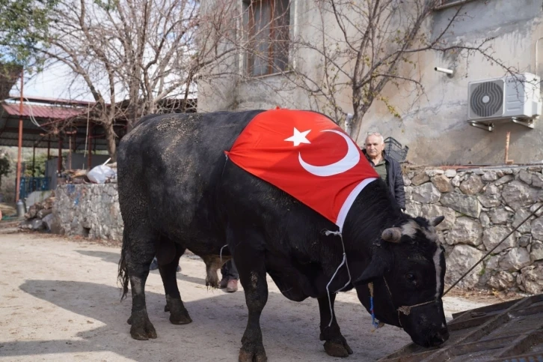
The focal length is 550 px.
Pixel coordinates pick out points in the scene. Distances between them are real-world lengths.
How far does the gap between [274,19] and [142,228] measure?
7.91m

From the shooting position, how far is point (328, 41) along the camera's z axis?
37.6 feet

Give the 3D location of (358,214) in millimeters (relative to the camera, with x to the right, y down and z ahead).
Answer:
(642, 248, 4086)

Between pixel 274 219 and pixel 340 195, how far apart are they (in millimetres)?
570

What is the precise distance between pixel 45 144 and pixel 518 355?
102ft

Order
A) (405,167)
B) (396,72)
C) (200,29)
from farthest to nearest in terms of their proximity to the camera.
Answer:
1. (200,29)
2. (396,72)
3. (405,167)

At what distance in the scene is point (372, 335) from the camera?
17.1 ft

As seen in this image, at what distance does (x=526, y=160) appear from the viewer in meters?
8.69

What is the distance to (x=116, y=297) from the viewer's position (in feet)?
22.4

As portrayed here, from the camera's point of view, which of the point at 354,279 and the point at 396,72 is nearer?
the point at 354,279

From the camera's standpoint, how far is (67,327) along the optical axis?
5348 millimetres

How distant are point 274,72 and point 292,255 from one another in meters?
8.94

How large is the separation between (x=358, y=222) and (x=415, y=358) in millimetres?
1011

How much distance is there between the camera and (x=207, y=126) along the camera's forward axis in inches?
209

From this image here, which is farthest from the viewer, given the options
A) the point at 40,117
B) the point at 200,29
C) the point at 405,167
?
the point at 40,117

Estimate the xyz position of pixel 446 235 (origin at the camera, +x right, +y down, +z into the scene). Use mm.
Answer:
(2362, 735, 7473)

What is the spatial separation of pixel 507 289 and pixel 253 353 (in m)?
3.95

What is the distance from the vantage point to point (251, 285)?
4539 mm

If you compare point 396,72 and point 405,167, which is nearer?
point 405,167

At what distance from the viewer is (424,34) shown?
995 cm

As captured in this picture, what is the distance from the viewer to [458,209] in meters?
7.47

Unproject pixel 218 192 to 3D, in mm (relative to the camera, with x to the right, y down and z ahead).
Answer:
(-463, 97, 4805)

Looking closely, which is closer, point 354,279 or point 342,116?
point 354,279
